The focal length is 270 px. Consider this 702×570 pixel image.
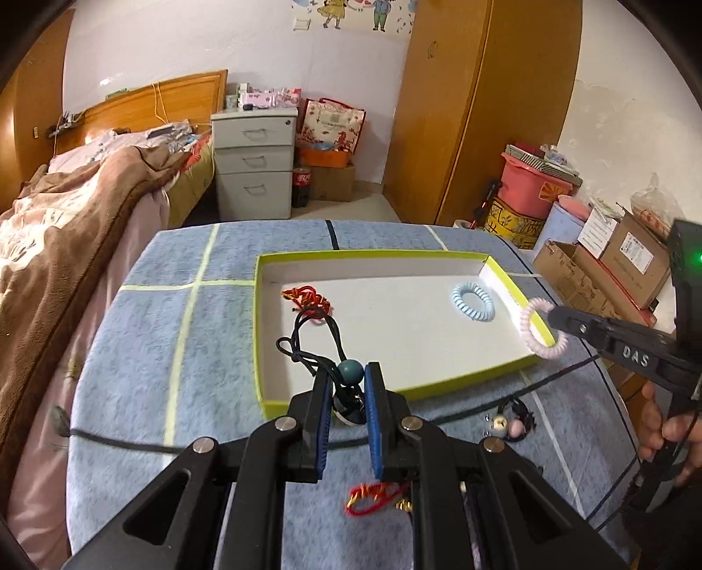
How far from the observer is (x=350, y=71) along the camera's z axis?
1.163m

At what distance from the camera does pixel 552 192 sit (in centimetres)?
77.8

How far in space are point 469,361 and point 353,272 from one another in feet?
0.482

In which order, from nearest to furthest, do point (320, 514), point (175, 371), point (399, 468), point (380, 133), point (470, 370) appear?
point (399, 468) < point (320, 514) < point (175, 371) < point (470, 370) < point (380, 133)

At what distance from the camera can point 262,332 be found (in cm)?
20.6

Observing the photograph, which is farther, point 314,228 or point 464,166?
point 464,166

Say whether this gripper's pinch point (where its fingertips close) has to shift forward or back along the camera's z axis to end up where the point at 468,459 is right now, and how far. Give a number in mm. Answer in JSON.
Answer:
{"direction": "back", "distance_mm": 70}

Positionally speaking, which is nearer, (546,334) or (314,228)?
(546,334)

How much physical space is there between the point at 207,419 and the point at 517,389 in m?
0.263

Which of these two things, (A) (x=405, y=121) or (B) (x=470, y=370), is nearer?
(B) (x=470, y=370)

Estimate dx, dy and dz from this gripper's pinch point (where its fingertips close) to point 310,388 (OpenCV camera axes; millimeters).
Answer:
(-26, 28, 60)

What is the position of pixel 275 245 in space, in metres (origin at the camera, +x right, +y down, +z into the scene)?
(-0.086, -0.068, 0.311)

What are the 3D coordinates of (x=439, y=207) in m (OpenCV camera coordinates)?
(0.394, -0.406, 1.056)

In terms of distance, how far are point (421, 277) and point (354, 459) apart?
213mm

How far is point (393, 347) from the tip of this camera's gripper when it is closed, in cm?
10.5

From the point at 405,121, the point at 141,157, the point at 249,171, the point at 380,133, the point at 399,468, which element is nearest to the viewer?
the point at 399,468

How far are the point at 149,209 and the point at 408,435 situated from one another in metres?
0.770

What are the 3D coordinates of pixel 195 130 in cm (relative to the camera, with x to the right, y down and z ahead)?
(-83.5, -95.1, 109.5)

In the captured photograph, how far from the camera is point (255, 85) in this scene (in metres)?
1.128

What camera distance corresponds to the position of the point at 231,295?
245 millimetres

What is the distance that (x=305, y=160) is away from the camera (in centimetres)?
133.9

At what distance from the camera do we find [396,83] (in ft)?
4.063

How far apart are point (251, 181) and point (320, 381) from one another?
1299 millimetres

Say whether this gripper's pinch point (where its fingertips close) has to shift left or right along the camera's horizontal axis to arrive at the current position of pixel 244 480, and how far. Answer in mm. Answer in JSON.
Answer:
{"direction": "left", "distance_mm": 23}

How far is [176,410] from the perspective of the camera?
15.6 centimetres

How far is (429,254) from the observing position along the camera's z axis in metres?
0.292
